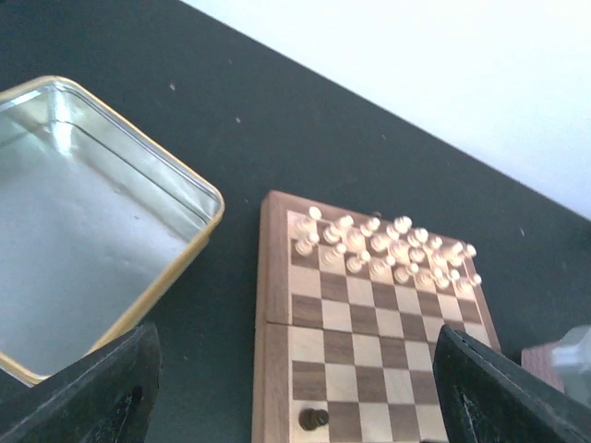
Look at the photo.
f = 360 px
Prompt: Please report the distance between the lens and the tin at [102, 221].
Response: 31.0 cm

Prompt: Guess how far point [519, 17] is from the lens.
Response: 52.1 cm

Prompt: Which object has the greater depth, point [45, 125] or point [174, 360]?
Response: point [45, 125]

